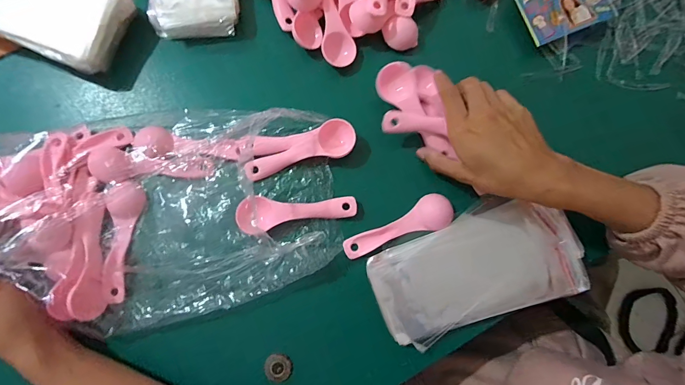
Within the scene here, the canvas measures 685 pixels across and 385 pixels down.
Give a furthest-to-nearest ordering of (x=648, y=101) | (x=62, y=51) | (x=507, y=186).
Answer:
(x=648, y=101) → (x=62, y=51) → (x=507, y=186)

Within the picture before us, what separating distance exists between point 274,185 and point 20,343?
0.234m

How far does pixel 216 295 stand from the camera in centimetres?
32.1

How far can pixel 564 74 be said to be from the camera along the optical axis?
1.211 ft

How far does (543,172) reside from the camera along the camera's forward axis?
0.891 feet

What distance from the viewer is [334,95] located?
0.363 metres

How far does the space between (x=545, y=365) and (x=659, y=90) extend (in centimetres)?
31.2

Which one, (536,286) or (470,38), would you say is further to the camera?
(470,38)

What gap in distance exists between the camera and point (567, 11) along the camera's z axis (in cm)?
36.2

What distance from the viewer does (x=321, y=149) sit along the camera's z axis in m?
0.332

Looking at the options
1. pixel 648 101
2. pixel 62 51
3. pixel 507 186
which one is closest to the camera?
pixel 507 186

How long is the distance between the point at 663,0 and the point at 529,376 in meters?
0.438

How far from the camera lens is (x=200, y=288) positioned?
0.323 meters

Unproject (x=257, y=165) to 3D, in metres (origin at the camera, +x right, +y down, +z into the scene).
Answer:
(-0.084, -0.027, 0.339)

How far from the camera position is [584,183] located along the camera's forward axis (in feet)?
0.892

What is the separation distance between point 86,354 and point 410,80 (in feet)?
1.243

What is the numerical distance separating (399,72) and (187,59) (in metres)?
0.222

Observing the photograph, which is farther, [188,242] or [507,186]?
[188,242]

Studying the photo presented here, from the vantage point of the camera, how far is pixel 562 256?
32.1cm

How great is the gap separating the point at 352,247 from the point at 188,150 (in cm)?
19.0

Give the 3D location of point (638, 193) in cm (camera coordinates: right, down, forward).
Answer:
(23.5, 0.1, 27.0)

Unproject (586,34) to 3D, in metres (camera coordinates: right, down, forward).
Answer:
(0.261, -0.170, 0.365)

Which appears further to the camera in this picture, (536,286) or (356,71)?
(356,71)
